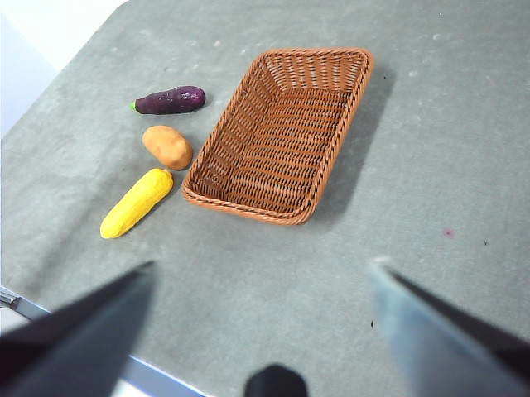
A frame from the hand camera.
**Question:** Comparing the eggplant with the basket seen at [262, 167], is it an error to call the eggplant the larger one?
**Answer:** yes

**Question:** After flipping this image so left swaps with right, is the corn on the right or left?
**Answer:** right

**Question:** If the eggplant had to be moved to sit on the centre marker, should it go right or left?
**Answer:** right

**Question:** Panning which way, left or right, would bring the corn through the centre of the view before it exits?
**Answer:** left

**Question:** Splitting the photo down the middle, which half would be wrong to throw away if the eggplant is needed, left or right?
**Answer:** left

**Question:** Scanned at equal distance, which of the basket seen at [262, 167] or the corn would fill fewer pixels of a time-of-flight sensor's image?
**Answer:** the corn

